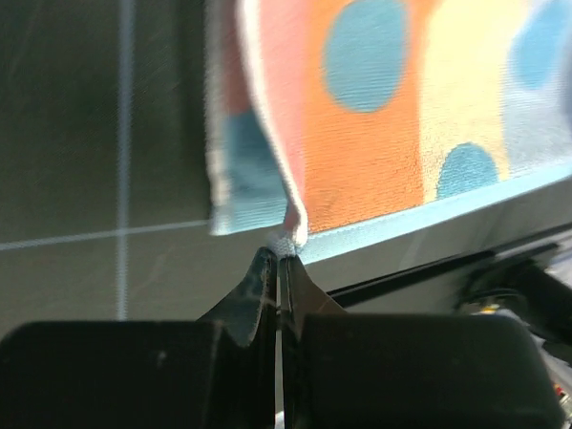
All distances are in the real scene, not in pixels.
- dist the point at (x=8, y=274) to the point at (x=458, y=236): 310 millimetres
- dist the point at (x=248, y=124) to the point at (x=346, y=394): 129 millimetres
- dist the point at (x=479, y=244) to the point at (x=109, y=237): 327 millimetres
- the point at (x=479, y=244) depth value: 353 millimetres
